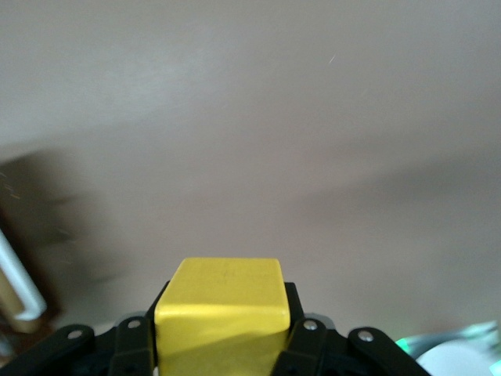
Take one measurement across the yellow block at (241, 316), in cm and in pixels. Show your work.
Physical size ≈ 5.0 cm
Edges: (155, 316), (289, 316)
Apparent size = 289 - 155 = 134 px
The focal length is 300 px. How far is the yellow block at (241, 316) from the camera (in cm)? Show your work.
Depth = focal length · physical size / apparent size = 300 · 5.0 / 134 = 11.2 cm
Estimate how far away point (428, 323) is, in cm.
56.4
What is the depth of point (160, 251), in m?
0.56
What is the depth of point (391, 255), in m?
0.53
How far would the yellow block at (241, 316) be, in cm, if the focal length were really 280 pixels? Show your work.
Depth = focal length · physical size / apparent size = 280 · 5.0 / 134 = 10.4 cm
